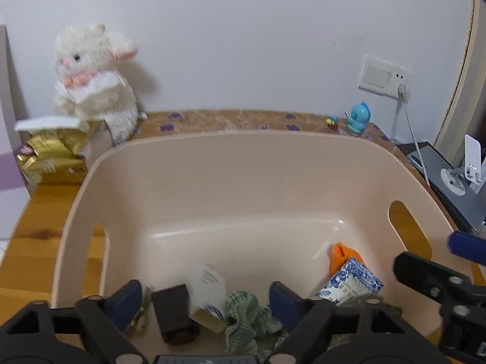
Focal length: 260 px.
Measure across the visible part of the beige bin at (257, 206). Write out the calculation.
True size ≈ 16.3 cm
Opposite edges: (260, 301), (273, 131)
Apparent size = √((273 − 260)² + (301 − 131)²) = 170 px
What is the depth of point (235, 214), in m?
0.29
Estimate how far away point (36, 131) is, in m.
0.33
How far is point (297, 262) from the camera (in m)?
0.27
